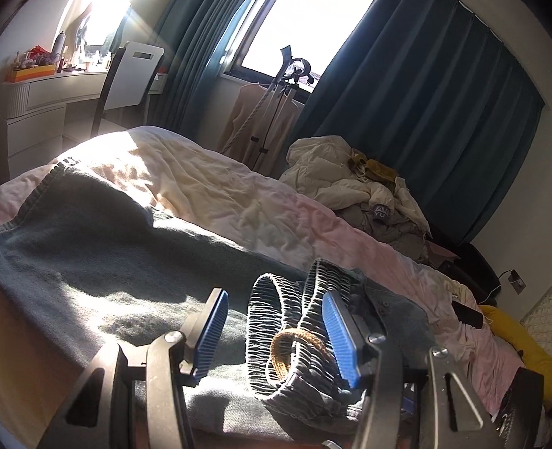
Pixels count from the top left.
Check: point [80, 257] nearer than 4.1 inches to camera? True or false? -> false
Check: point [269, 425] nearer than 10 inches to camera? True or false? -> true
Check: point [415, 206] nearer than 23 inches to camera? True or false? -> false
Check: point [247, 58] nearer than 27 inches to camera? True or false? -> false
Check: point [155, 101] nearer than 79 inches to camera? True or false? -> true
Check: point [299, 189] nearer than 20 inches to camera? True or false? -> false
